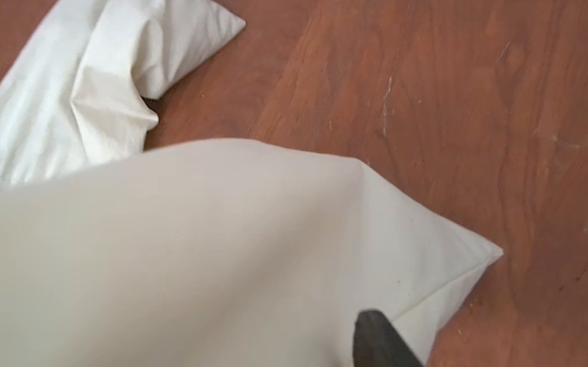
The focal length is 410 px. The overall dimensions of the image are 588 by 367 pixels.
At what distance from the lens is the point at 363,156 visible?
326mm

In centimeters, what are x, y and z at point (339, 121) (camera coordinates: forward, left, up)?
(34.3, -3.7, 5.1)

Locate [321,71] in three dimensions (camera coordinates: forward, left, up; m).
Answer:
(0.366, -0.024, 0.098)

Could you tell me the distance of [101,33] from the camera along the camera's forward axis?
1.043 ft

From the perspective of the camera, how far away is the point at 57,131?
0.330 metres

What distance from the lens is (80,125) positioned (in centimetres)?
32.9

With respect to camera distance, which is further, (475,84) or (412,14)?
(412,14)

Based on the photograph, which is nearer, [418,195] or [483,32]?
[418,195]

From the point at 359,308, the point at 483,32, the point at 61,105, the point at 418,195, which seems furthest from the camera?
the point at 483,32

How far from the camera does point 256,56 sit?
38.8 cm

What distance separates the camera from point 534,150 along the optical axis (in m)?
0.305

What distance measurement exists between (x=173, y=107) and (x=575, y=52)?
346mm

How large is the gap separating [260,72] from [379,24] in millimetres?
121

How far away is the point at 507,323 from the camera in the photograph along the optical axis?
0.270 meters

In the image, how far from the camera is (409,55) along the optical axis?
1.165ft

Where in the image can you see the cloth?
(78, 314)

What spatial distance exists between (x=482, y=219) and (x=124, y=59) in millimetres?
290

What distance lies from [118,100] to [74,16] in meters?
0.092
